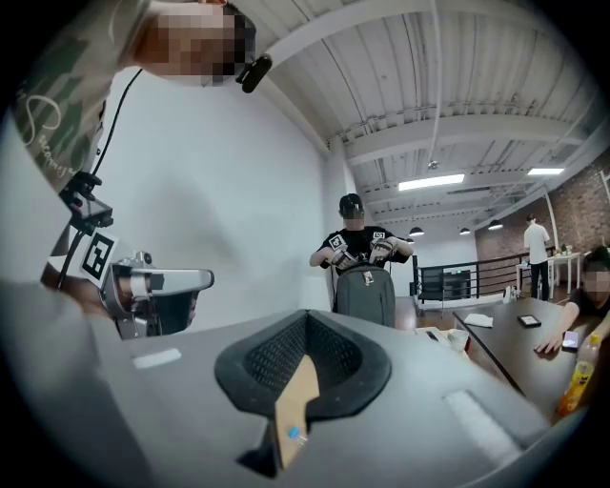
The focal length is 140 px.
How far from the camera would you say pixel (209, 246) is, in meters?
0.569 meters
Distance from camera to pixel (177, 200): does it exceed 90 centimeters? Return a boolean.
false
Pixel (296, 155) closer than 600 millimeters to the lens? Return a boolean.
false
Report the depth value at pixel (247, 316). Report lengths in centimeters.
67.8 centimeters
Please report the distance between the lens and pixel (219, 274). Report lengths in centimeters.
59.5 centimeters
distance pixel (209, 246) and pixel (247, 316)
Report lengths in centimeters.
40.9 centimeters
